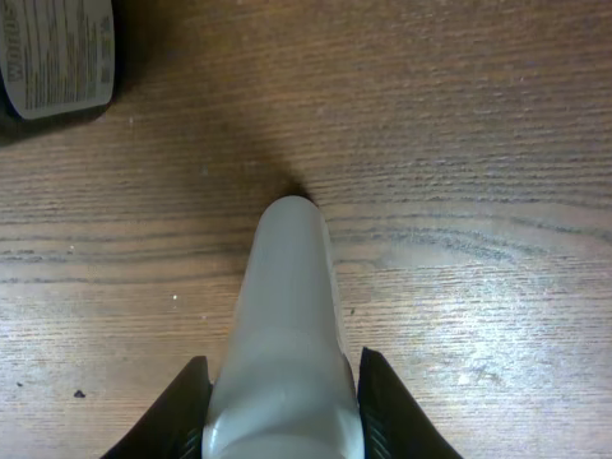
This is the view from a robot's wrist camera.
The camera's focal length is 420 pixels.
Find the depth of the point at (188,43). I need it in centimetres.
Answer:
13.7cm
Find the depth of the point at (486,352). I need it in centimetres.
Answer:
18.5cm
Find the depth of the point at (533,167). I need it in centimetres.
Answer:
15.5cm
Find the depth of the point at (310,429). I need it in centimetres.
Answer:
7.1cm
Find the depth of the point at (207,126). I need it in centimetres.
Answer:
14.8cm
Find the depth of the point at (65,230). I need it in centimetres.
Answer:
16.3cm
